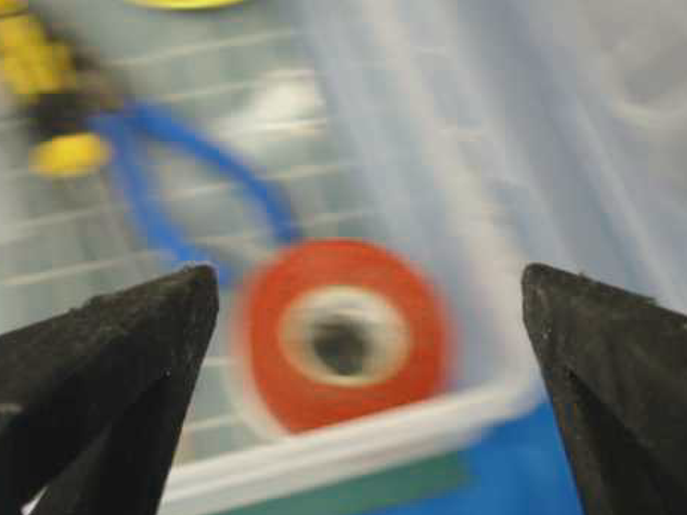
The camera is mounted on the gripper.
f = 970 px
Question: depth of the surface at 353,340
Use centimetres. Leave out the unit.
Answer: 36.3

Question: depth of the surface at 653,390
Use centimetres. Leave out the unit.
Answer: 10.1

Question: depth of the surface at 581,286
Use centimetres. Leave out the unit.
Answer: 13.4

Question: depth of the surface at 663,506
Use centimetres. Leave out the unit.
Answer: 11.9

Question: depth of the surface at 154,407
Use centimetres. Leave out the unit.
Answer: 13.2

